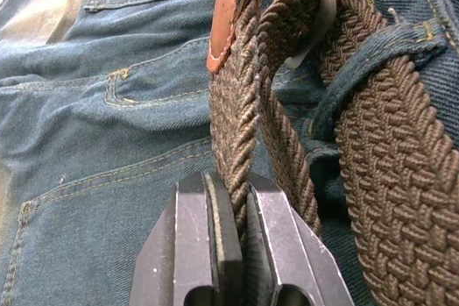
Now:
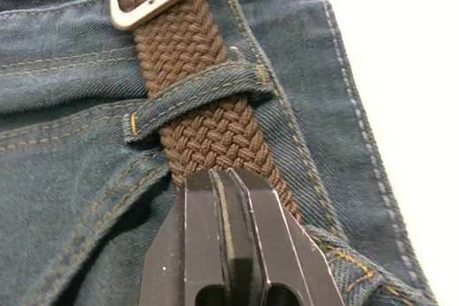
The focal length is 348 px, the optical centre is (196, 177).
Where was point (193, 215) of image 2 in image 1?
moved
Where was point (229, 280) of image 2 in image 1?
on the gripper
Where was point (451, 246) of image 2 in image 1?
out of view
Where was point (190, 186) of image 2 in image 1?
on the gripper
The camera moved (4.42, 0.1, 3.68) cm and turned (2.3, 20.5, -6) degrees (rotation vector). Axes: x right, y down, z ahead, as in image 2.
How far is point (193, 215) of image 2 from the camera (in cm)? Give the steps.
Same point in image 1: it moved, so can't triangulate
Depth by eye ≈ 6.6 cm
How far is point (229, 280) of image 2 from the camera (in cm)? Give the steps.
Same point in image 1: it moves with the camera, so can't triangulate
Depth by eye ≈ 6.1 cm
